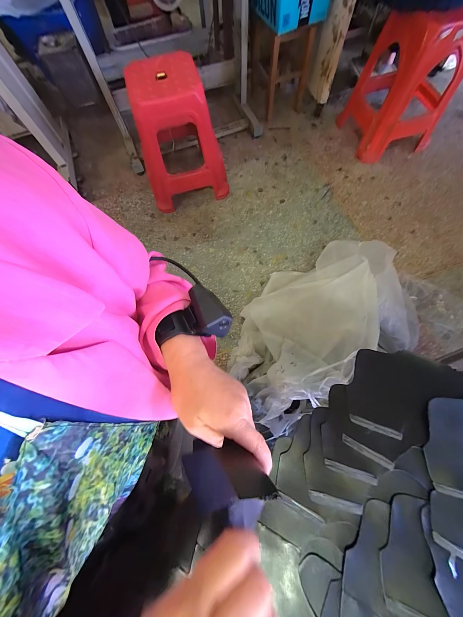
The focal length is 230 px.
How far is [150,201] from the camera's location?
135.3 cm

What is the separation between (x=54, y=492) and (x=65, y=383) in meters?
0.076

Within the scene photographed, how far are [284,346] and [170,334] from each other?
2.203 feet

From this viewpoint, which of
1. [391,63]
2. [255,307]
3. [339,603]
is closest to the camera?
[339,603]

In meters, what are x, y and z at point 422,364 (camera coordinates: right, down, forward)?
(0.216, 0.063, 0.264)

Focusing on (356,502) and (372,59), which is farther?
(372,59)

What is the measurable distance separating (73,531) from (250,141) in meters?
1.846

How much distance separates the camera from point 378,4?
1.460 metres

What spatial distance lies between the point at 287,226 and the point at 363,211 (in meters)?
0.413

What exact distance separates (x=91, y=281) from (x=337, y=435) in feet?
0.936

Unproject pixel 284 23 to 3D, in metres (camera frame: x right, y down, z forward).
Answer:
(0.259, -1.384, 1.133)

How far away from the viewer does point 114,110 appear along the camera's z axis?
1409 millimetres

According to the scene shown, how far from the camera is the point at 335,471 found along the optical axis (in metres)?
0.239

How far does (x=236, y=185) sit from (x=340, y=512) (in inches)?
59.73

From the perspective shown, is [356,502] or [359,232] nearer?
[356,502]

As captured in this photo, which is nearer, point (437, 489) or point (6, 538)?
point (6, 538)

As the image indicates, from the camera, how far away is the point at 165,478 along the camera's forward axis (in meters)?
0.333

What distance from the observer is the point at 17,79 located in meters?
1.044

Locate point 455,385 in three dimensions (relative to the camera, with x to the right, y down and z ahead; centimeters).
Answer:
(24.5, 8.4, 25.6)

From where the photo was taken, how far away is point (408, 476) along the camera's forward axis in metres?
0.234

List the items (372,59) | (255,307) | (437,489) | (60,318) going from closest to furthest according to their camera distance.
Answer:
(60,318), (437,489), (255,307), (372,59)

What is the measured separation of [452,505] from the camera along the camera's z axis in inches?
8.80

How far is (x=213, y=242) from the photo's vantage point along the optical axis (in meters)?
1.229
